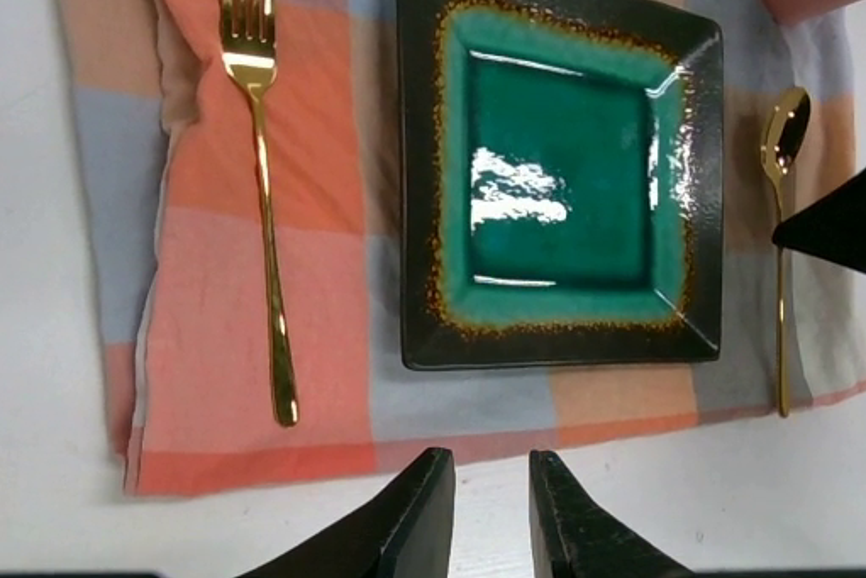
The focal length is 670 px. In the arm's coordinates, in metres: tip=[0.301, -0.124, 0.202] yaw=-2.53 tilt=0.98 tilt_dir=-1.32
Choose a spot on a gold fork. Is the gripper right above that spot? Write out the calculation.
Gold fork: at (246, 27)
Going straight down, the gripper lands at: (320, 426)
Gap right in the image ≈ -0.033 m
Gap up in the image ≈ 0.174 m
Image right, in the arm's axes = (cos(yaw), sin(yaw)) = (cos(-2.53), sin(-2.53)) = (-0.819, -0.574)
Image up, in the arm's axes = (-sin(yaw), cos(yaw)) = (0.574, -0.819)
Move = gap right · image right + gap up · image up = -0.033 · (-0.819, -0.574) + 0.174 · (0.574, -0.819) = (0.127, -0.124) m
Goal = tip + move = (0.301, -0.124) + (0.127, -0.124) = (0.428, -0.248) m
Distance to move = √(0.127² + (-0.124)²) = 0.177 m
Lined up (within 0.02 m)? 0.177 ≥ 0.02, so no
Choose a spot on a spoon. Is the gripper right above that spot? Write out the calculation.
Spoon: at (785, 129)
Going straight down, the gripper lands at: (320, 426)
Gap right in the image ≈ 0.300 m
Gap up in the image ≈ 0.188 m
Image right, in the arm's axes = (cos(yaw), sin(yaw)) = (cos(-2.53), sin(-2.53)) = (-0.819, -0.574)
Image up, in the arm's axes = (-sin(yaw), cos(yaw)) = (0.574, -0.819)
Move = gap right · image right + gap up · image up = 0.300 · (-0.819, -0.574) + 0.188 · (0.574, -0.819) = (-0.138, -0.326) m
Goal = tip + move = (0.301, -0.124) + (-0.138, -0.326) = (0.163, -0.450) m
Distance to move = √((-0.138)² + (-0.326)²) = 0.354 m
Lined up (within 0.02 m)? 0.354 ≥ 0.02, so no
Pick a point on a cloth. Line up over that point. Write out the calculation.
Cloth: at (163, 121)
Going straight down, the gripper lands at: (320, 426)
Gap right in the image ≈ -0.066 m
Gap up in the image ≈ 0.133 m
Image right, in the arm's axes = (cos(yaw), sin(yaw)) = (cos(-2.53), sin(-2.53)) = (-0.819, -0.574)
Image up, in the arm's axes = (-sin(yaw), cos(yaw)) = (0.574, -0.819)
Move = gap right · image right + gap up · image up = -0.066 · (-0.819, -0.574) + 0.133 · (0.574, -0.819) = (0.130, -0.071) m
Goal = tip + move = (0.301, -0.124) + (0.130, -0.071) = (0.431, -0.195) m
Distance to move = √(0.130² + (-0.071)²) = 0.148 m
Lined up before the move (within 0.02 m)? 0.148 ≥ 0.02, so no
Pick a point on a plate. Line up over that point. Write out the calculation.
Plate: at (563, 109)
Going straight down, the gripper lands at: (320, 426)
Gap right in the image ≈ 0.131 m
Gap up in the image ≈ 0.172 m
Image right, in the arm's axes = (cos(yaw), sin(yaw)) = (cos(-2.53), sin(-2.53)) = (-0.819, -0.574)
Image up, in the arm's axes = (-sin(yaw), cos(yaw)) = (0.574, -0.819)
Move = gap right · image right + gap up · image up = 0.131 · (-0.819, -0.574) + 0.172 · (0.574, -0.819) = (-0.009, -0.216) m
Goal = tip + move = (0.301, -0.124) + (-0.009, -0.216) = (0.292, -0.340) m
Distance to move = √((-0.009)² + (-0.216)²) = 0.216 m
Lined up before the move (within 0.02 m)? 0.216 ≥ 0.02, so no
